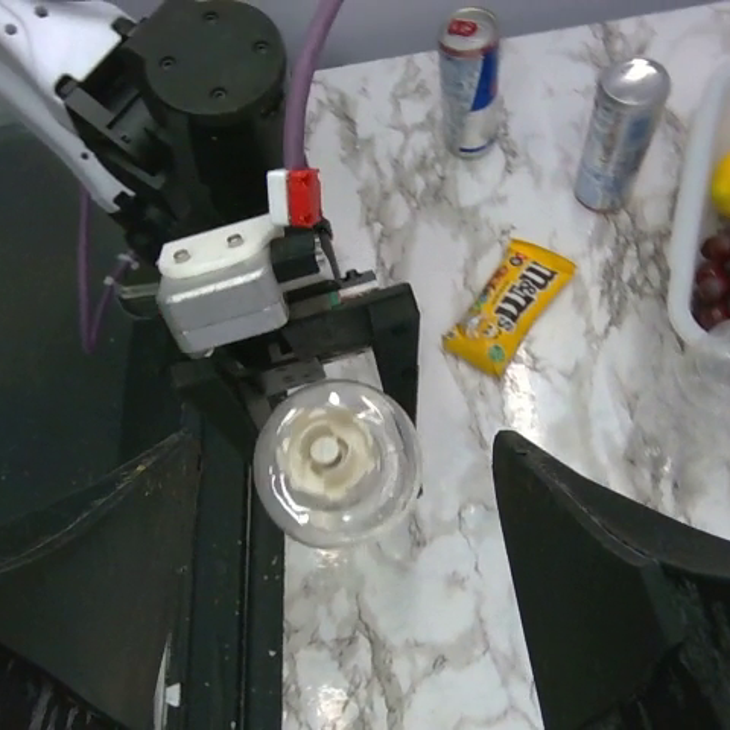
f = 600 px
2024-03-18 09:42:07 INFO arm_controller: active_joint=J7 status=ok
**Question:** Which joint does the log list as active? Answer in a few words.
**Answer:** J7

**Question:** How far would my fingertips travel in a straight line to get to the point at (323,447)? A rough figure will do.
**Answer:** 0.04 m

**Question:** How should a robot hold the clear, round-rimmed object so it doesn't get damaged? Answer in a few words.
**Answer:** Gently, with a light grip

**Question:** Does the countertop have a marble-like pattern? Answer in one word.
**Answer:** Yes

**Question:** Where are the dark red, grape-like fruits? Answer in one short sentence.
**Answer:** They are in the white container at the right edge.

**Question:** Tell me which way, left or right, the TCP should go for the yellow sweet packet at (510,304).
**Answer:** Right

